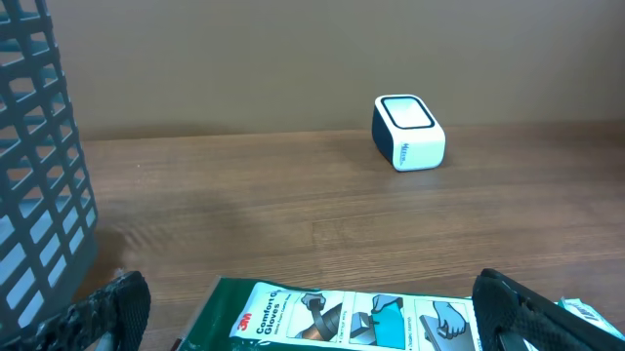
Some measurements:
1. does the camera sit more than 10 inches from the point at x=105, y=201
Yes
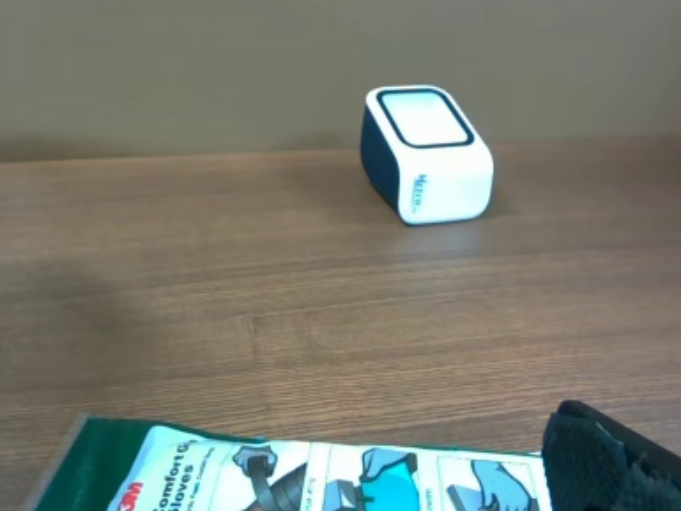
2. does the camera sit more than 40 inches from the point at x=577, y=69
No
